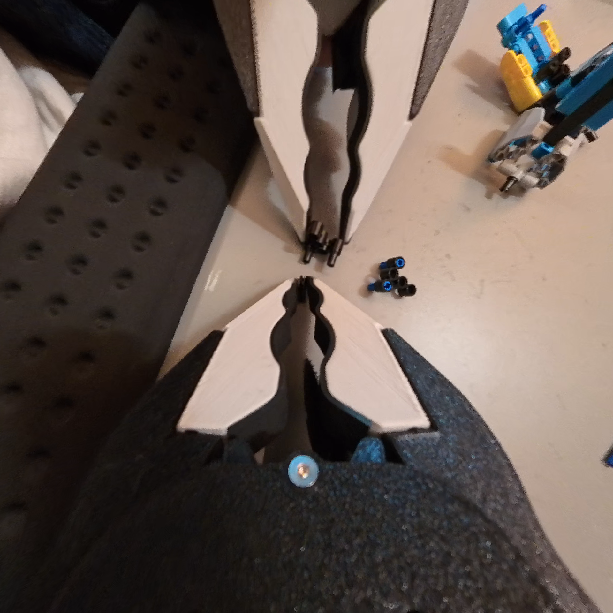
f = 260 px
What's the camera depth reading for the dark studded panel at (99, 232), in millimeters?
around 135 mm

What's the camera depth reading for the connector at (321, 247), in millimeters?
around 154 mm

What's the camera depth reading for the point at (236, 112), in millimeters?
around 159 mm

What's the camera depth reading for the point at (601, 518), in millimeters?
around 140 mm

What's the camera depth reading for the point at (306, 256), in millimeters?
around 157 mm

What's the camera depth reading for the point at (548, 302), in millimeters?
around 163 mm

